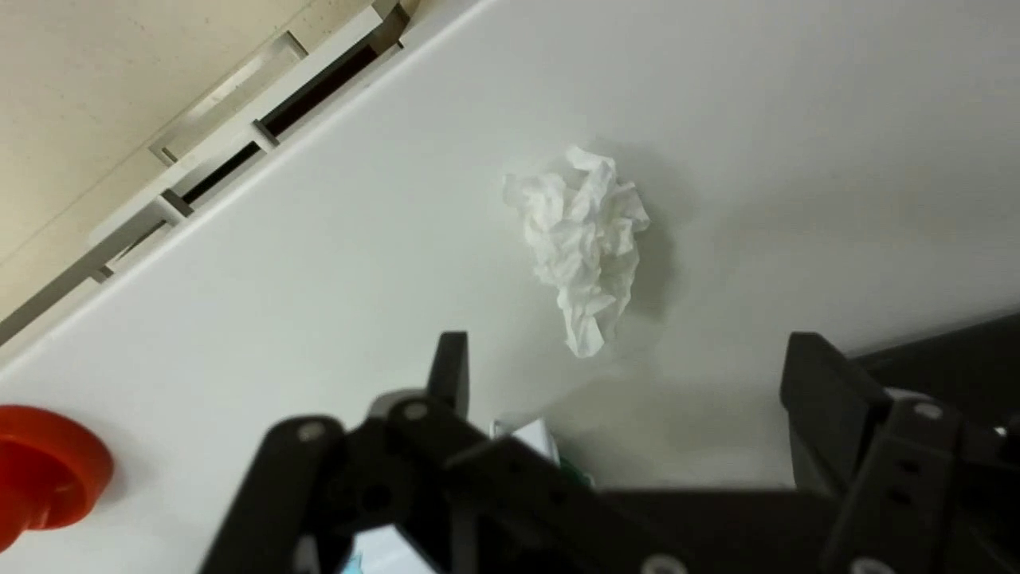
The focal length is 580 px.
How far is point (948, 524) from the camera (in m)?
0.081
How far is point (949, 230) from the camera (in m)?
0.273
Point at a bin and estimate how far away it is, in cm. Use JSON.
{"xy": [960, 359], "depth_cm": 27.9}
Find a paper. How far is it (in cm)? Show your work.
Location: (586, 240)
Edge pixels: (534, 273), (648, 223)
Size in the image = sqrt((648 - 534)^2 + (273 - 223)^2) = 124 px
Actual size ≈ 5.3 cm
Depth = focal length * actual size / size in the image = 580 * 5.3 / 124 = 24.8 cm
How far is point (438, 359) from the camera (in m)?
0.139
